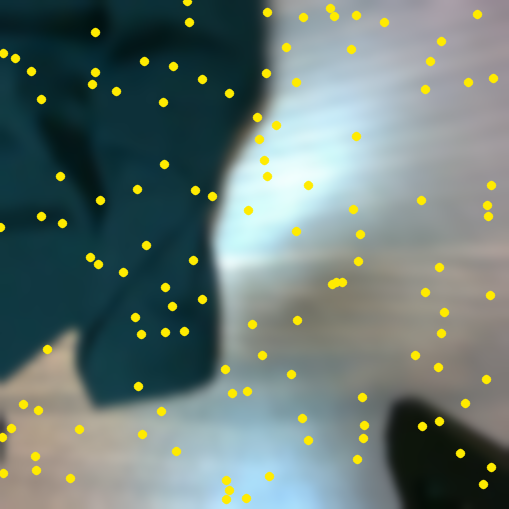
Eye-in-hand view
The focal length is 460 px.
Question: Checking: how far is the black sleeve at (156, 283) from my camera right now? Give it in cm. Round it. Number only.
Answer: 25

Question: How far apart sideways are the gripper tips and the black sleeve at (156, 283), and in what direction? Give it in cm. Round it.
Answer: left 2

